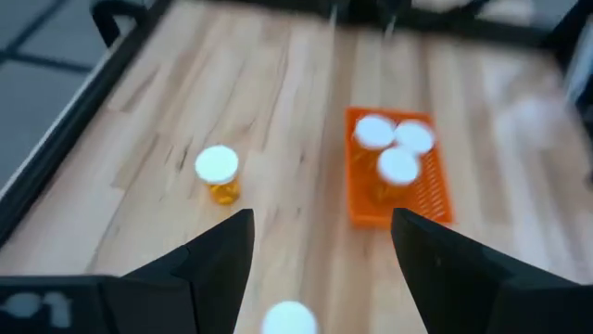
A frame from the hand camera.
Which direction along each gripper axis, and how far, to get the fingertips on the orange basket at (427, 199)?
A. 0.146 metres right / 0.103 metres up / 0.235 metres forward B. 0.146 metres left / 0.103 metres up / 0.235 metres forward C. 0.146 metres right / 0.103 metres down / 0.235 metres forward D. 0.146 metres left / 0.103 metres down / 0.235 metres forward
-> C. 0.146 metres right / 0.103 metres down / 0.235 metres forward
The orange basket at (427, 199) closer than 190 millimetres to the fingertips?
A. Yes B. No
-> B. No
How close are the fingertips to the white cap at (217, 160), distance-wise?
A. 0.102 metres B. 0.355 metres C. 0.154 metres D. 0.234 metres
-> D. 0.234 metres
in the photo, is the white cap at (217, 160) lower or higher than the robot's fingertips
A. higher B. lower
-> A. higher
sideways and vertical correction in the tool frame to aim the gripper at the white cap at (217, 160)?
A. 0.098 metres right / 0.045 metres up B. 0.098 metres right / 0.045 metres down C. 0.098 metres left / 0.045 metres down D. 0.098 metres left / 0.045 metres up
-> C. 0.098 metres left / 0.045 metres down
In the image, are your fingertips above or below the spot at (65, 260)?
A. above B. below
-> A. above
